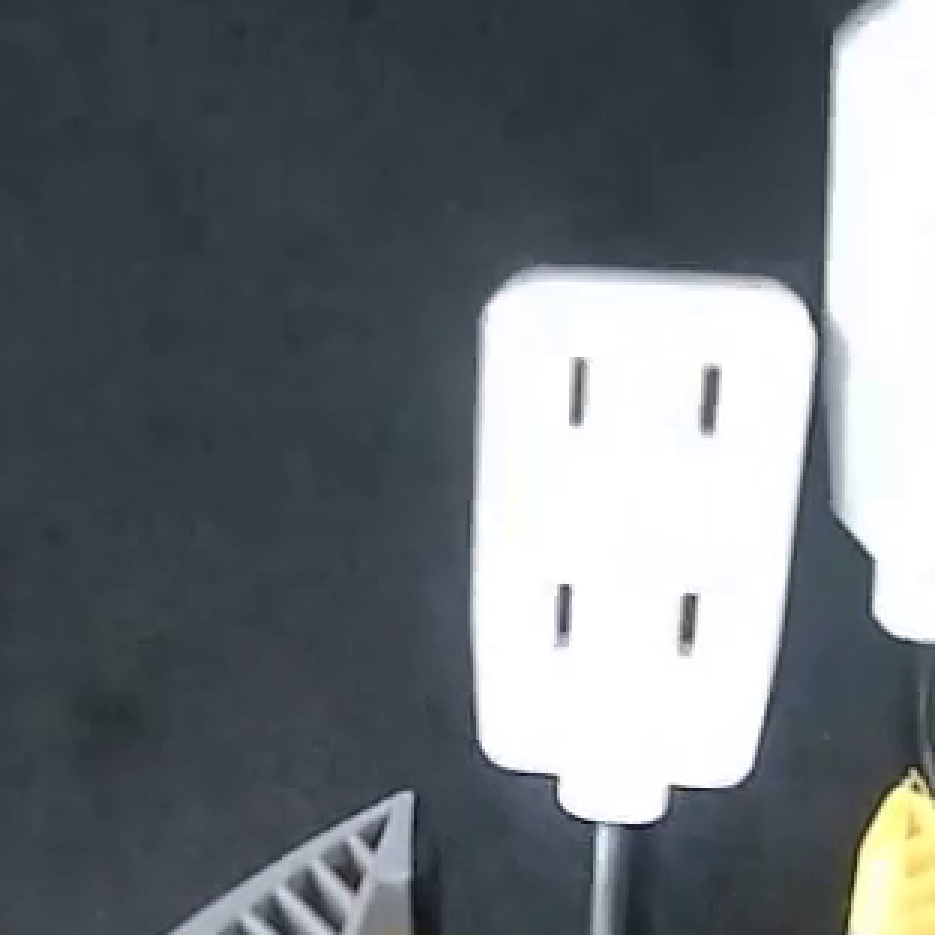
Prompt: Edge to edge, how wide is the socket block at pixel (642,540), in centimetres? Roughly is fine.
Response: 3 centimetres.

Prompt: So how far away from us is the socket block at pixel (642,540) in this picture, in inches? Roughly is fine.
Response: 5 inches.

